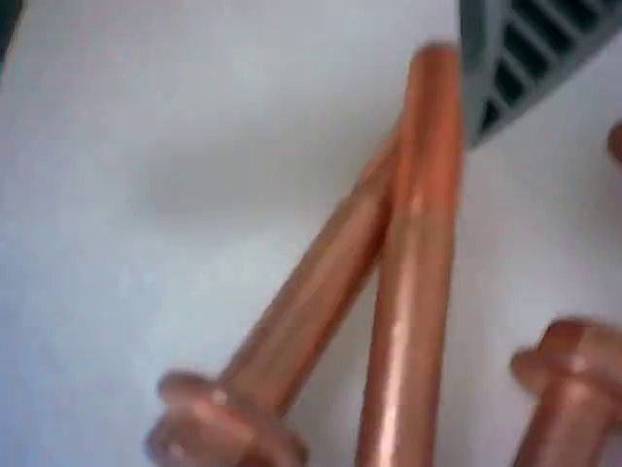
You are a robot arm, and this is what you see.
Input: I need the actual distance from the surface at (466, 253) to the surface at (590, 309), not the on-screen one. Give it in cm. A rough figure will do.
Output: 5 centimeters
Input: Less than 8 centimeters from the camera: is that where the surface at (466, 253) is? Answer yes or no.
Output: No
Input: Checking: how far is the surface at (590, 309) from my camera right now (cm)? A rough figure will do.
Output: 15 centimeters
